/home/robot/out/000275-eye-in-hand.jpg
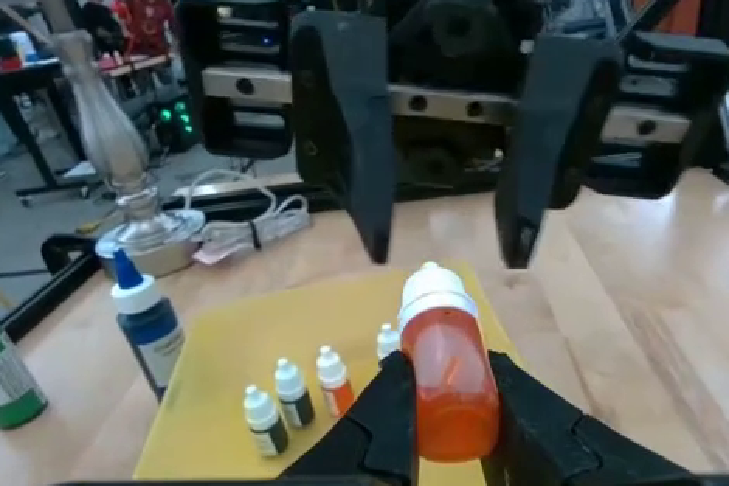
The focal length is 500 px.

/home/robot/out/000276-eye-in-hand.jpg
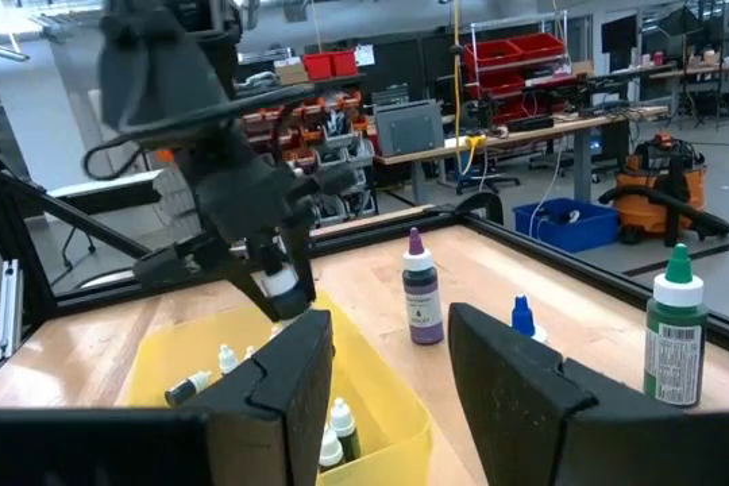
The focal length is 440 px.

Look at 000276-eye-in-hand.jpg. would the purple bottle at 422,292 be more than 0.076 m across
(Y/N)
N
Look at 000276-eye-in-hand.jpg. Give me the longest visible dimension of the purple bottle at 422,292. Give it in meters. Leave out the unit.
0.119
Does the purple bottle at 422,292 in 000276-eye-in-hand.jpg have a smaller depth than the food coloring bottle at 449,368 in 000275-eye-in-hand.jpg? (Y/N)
N
